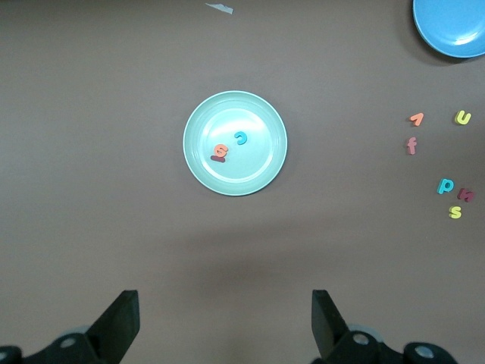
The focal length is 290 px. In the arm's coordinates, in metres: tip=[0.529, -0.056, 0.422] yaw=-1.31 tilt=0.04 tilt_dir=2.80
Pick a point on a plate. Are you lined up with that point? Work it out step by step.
Plate: at (235, 134)
Where the gripper would land: (244, 192)
Gap right in the picture ≈ -0.017 m
Gap up in the picture ≈ 0.111 m
Picture right, in the arm's axes = (cos(yaw), sin(yaw)) = (cos(-1.31), sin(-1.31)) = (0.258, -0.966)
Picture up, in the arm's axes = (-sin(yaw), cos(yaw)) = (0.966, 0.258)
Move = gap right × picture right + gap up × picture up = -0.017 × (0.258, -0.966) + 0.111 × (0.966, 0.258) = (0.103, 0.045) m
Goal = tip + move = (0.529, -0.056) + (0.103, 0.045) = (0.632, -0.011) m
Distance to move = √(0.103² + 0.045²) = 0.112 m
Lined up (within 0.02 m)? 0.112 ≥ 0.02, so no
